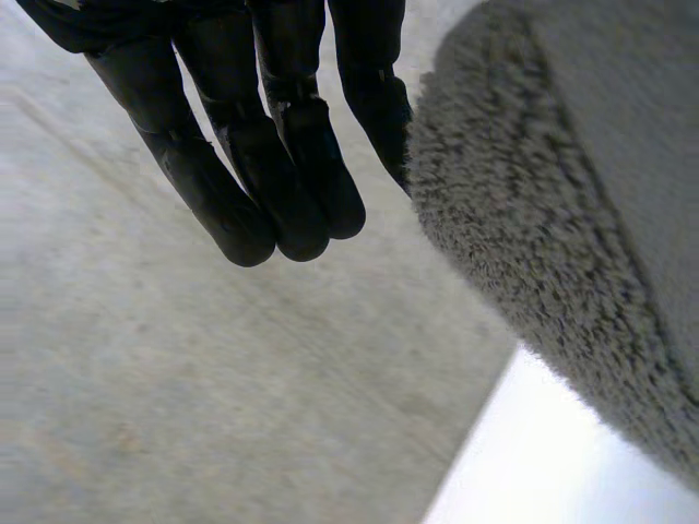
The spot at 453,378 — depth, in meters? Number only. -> 0.710
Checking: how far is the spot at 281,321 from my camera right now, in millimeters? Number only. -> 629
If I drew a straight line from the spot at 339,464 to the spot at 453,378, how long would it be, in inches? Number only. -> 9.3
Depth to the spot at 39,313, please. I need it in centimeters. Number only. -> 52.9
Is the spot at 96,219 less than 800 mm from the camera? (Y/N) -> Y
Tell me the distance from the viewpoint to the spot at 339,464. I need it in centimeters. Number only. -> 60.3
